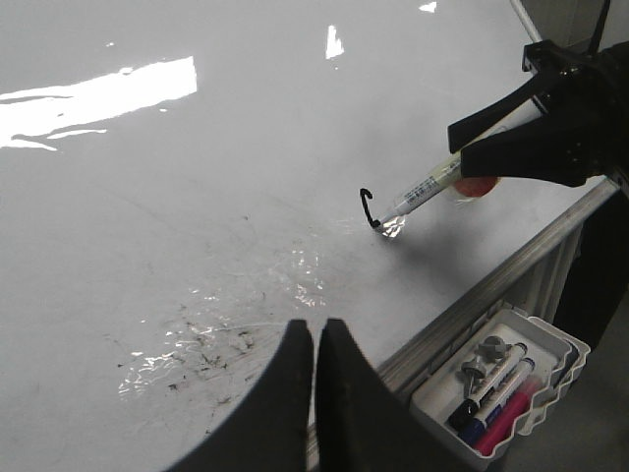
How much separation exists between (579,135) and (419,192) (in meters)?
0.096

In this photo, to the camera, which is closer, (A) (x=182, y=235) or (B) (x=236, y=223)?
(A) (x=182, y=235)

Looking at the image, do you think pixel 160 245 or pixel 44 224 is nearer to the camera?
pixel 44 224

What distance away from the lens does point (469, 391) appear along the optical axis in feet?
1.600

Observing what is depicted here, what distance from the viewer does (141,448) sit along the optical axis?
226 millimetres

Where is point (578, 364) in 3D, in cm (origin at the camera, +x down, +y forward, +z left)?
(17.7, 58.6, -31.5)

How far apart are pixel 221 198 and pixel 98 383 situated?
116mm

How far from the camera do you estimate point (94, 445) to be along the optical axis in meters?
0.217

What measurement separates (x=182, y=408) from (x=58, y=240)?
0.332 ft

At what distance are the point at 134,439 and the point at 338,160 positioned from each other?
0.210 m

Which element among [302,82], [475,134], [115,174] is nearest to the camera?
[115,174]

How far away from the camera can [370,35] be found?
0.401 metres

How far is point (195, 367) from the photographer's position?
25.0 cm

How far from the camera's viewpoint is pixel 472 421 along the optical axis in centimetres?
45.4

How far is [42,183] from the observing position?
0.236 m

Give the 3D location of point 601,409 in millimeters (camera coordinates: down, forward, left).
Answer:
(506, 1279, -751)

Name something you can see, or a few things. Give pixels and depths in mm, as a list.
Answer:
- white tray [561,356]: 539 mm
- marker [423,192]: 318 mm

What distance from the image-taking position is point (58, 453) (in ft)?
0.685
